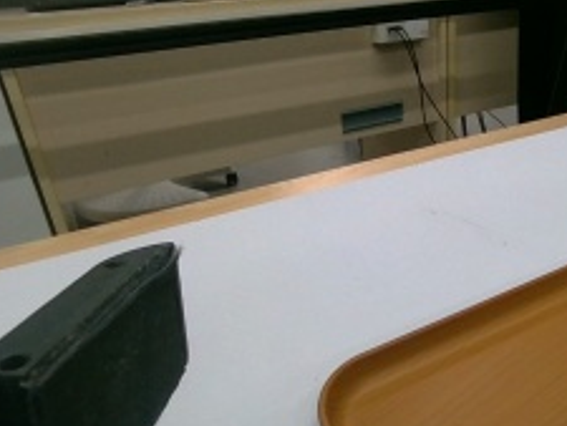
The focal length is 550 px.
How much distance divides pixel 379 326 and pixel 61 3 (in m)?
1.51

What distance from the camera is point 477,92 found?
1684 mm

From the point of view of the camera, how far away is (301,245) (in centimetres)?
37.0

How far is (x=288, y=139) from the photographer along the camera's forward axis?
154.2cm

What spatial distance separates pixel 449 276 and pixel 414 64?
138.7 centimetres

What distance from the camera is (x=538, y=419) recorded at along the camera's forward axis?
197 millimetres

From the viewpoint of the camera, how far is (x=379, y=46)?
5.011ft

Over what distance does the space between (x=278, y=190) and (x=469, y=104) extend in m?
1.35

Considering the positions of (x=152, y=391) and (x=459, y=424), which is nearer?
(x=152, y=391)

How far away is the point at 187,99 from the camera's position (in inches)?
55.61

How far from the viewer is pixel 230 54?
4.611 ft

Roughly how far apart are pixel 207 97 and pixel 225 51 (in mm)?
120

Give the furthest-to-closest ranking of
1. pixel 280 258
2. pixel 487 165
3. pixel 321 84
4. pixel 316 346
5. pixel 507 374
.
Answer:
pixel 321 84 > pixel 487 165 > pixel 280 258 > pixel 316 346 > pixel 507 374

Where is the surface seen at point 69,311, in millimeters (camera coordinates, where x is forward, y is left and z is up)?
(75, 27, -13)

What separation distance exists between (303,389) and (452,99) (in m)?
1.58

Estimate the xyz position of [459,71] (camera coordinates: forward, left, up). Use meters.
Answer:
(1.637, -0.546, 0.438)

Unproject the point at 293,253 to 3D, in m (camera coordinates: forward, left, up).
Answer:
(0.361, -0.008, -0.027)

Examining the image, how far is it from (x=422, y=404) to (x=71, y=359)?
18.0 centimetres

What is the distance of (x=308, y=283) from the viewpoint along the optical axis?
324 mm

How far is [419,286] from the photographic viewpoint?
302mm

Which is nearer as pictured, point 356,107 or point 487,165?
point 487,165

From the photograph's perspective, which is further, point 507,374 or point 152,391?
point 507,374

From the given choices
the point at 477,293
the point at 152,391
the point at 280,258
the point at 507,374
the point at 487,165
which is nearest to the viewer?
the point at 152,391
